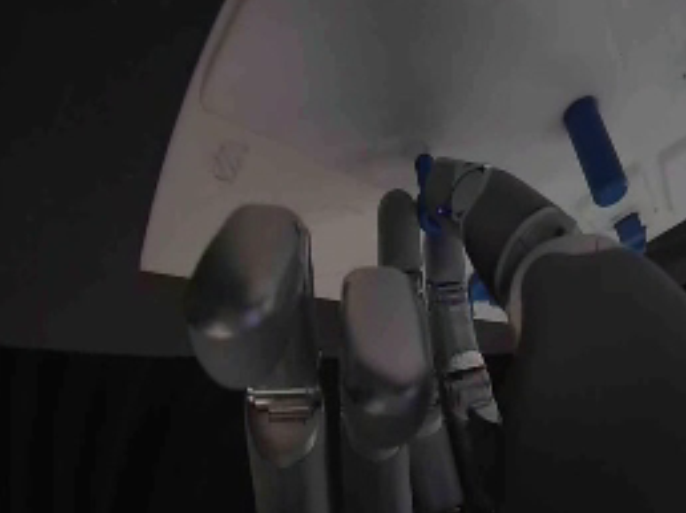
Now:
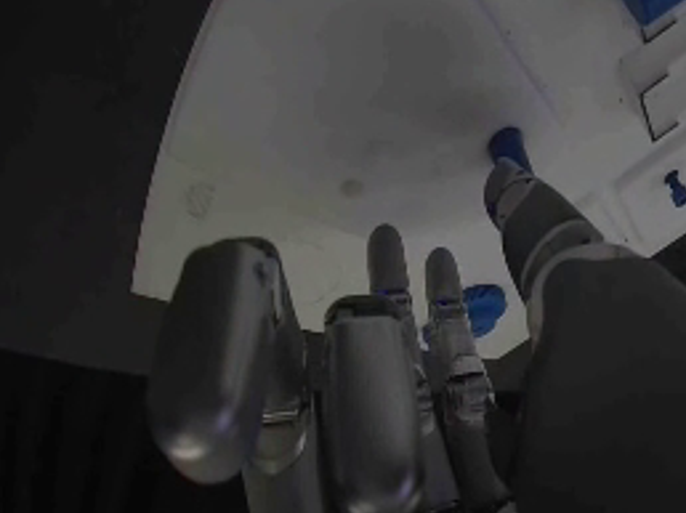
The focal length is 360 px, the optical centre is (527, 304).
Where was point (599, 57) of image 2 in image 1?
[676, 32]
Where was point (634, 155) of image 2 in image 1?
[684, 130]
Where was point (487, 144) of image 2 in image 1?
[564, 113]
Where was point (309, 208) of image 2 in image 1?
[365, 172]
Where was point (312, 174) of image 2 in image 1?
[375, 133]
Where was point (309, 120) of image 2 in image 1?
[384, 71]
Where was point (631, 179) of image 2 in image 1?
[677, 152]
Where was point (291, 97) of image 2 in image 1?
[367, 41]
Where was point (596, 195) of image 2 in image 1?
[641, 165]
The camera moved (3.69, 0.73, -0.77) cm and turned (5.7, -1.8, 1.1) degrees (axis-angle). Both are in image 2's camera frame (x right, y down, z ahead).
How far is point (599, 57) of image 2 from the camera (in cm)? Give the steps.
In image 1: (676, 32)
Lens distortion: too large to triangulate
Depth by eye ≈ 15.4 cm
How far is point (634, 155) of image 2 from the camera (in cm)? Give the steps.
In image 1: (684, 130)
Lens distortion: too large to triangulate
Depth by eye ≈ 22.4 cm
